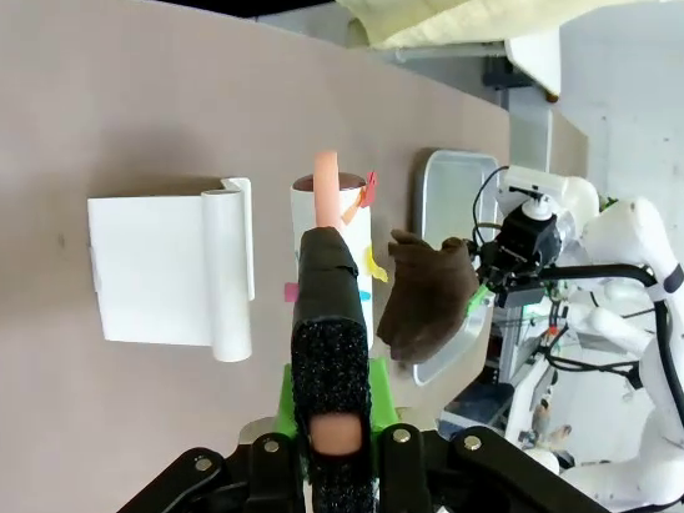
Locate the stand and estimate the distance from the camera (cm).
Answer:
[169,270], 27.8 cm

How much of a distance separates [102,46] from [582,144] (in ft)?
9.397

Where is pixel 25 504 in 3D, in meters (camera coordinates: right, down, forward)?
(-0.237, 0.184, 0.241)

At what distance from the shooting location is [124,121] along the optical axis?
11.03 inches

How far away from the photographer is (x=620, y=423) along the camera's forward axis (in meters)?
3.274

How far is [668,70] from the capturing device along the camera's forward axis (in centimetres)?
287.0

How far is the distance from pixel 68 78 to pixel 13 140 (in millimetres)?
55

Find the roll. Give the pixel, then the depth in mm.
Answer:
(226, 283), 266 mm

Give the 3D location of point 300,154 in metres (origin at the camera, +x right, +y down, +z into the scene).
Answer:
(-0.040, -0.099, 0.427)

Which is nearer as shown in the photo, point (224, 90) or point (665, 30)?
point (224, 90)

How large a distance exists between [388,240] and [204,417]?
32.4 cm

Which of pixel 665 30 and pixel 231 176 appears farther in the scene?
pixel 665 30

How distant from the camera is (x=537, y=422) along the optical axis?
2.559 metres

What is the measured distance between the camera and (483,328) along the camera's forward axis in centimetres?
97.3

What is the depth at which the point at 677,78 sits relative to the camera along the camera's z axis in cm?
283.8

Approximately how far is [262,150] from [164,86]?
11.2 cm

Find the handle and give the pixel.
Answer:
(331, 351)

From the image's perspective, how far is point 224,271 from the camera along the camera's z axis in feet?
0.865

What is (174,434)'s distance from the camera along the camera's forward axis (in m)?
0.354

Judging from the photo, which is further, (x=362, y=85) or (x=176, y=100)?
(x=362, y=85)
